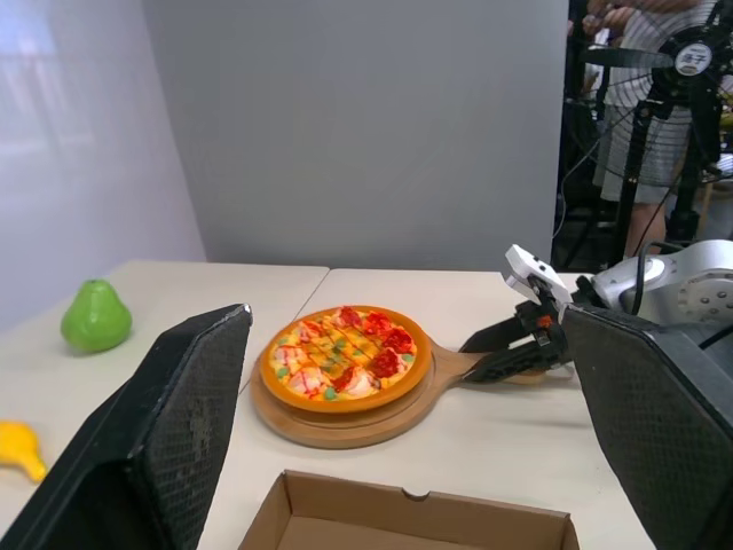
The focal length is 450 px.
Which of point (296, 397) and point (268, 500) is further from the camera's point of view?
point (296, 397)

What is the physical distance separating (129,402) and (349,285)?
607 millimetres

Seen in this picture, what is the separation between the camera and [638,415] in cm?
7.3

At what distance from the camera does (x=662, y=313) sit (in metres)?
0.36

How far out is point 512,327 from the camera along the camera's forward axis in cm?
42.9

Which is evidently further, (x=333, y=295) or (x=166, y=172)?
(x=166, y=172)

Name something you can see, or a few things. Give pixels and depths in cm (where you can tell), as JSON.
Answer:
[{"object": "fan", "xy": [677, 104]}, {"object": "pizza", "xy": [343, 354], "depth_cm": 43.9}]

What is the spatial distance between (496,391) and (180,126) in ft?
2.38

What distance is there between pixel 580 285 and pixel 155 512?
40.1 centimetres

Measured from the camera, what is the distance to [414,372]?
411mm

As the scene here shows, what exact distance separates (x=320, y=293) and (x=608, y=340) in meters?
0.58

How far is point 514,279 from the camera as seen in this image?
38.8 cm

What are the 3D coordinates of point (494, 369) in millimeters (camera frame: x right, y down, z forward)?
(116, 85, 412)

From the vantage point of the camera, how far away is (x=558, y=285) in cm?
37.6

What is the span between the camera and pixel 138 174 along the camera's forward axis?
83.0 centimetres

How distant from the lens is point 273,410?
0.41 m

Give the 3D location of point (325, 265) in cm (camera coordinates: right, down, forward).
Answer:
(-7.2, -2.0, 79.5)

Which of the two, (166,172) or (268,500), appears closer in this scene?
(268,500)
